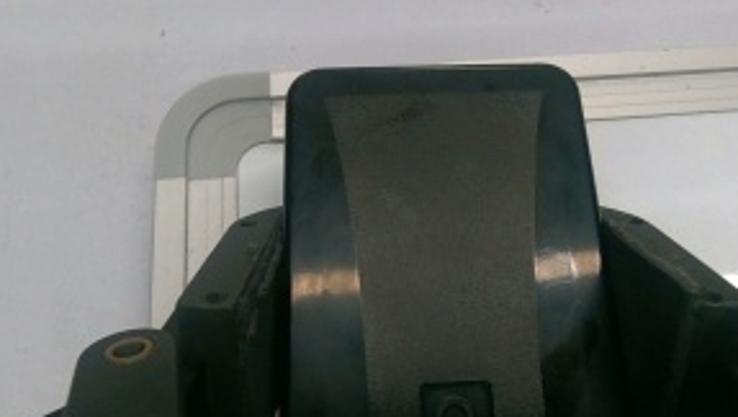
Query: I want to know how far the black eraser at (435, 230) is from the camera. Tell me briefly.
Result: It's 8.2 centimeters away.
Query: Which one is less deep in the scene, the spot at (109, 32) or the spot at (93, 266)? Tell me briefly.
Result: The spot at (93, 266) is nearer.
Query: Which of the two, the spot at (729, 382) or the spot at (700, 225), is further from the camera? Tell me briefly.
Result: It would be the spot at (700, 225).
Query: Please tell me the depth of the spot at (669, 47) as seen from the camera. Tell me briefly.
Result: 15.1 centimeters or so.
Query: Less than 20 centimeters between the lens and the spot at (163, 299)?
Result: yes
